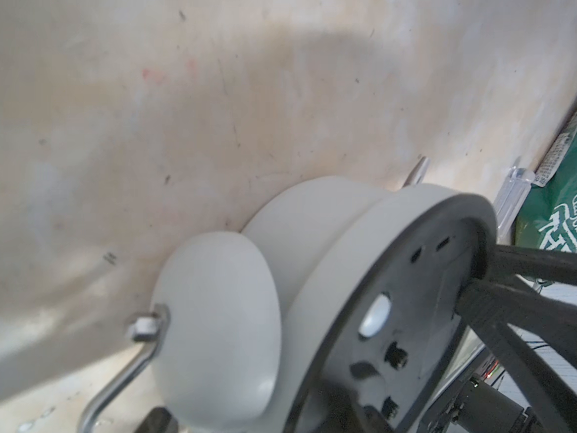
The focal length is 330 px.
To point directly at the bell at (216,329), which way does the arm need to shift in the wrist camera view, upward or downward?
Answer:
up
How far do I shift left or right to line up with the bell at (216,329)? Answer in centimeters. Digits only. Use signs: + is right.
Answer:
-0.8
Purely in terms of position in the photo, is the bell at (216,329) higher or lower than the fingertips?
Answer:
higher
